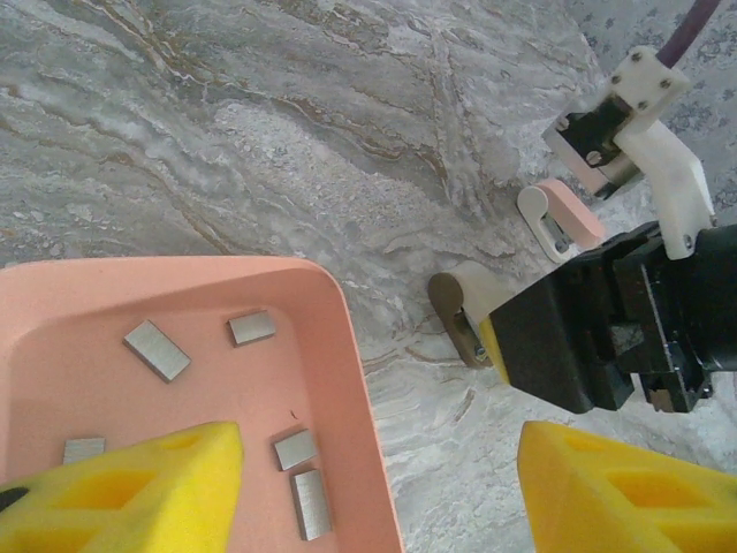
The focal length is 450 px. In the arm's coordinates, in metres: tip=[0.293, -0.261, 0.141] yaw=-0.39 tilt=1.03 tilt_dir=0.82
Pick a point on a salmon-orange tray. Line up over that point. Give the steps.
Salmon-orange tray: at (69, 323)
Going straight down, the gripper lands at: (230, 481)
Error right in the picture ≈ -0.074 m
Error up in the picture ≈ 0.055 m
Picture right, in the arm's axes = (cos(yaw), sin(yaw)) = (cos(-0.39), sin(-0.39)) = (0.925, -0.380)
Picture up, in the arm's axes = (-sin(yaw), cos(yaw)) = (0.380, 0.925)
Move = error right × picture right + error up × picture up = -0.074 × (0.925, -0.380) + 0.055 × (0.380, 0.925) = (-0.048, 0.079) m
Target = tip + move = (0.293, -0.261) + (-0.048, 0.079) = (0.245, -0.182) m
Distance to move = √((-0.048)² + 0.079²) = 0.092 m
Already lined up (within 0.02 m)? 0.092 ≥ 0.02, so no
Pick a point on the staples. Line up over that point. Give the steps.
Staples: at (156, 349)
Going straight down, the gripper lands at: (230, 481)
Error right in the picture ≈ -0.040 m
Error up in the picture ≈ 0.048 m
Picture right, in the arm's axes = (cos(yaw), sin(yaw)) = (cos(-0.39), sin(-0.39)) = (0.925, -0.380)
Picture up, in the arm's axes = (-sin(yaw), cos(yaw)) = (0.380, 0.925)
Move = error right × picture right + error up × picture up = -0.040 × (0.925, -0.380) + 0.048 × (0.380, 0.925) = (-0.019, 0.060) m
Target = tip + move = (0.293, -0.261) + (-0.019, 0.060) = (0.274, -0.201) m
Distance to move = √((-0.019)² + 0.060²) = 0.063 m
Already lined up (within 0.02 m)? 0.063 ≥ 0.02, so no
